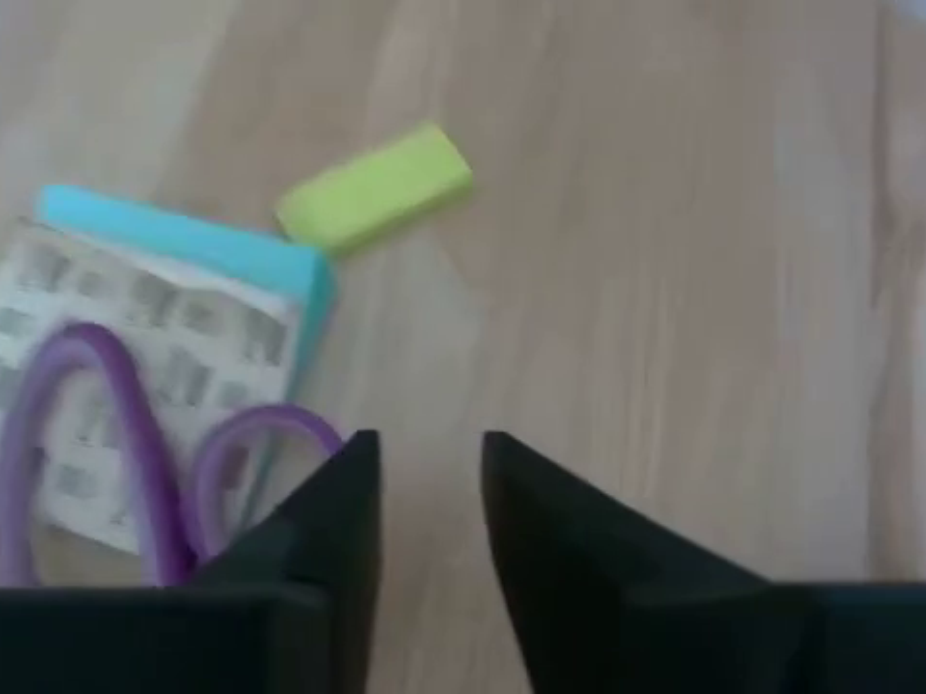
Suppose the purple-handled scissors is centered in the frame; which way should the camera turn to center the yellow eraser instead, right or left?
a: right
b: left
a: right
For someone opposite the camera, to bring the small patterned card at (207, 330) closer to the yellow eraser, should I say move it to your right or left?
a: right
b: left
b: left
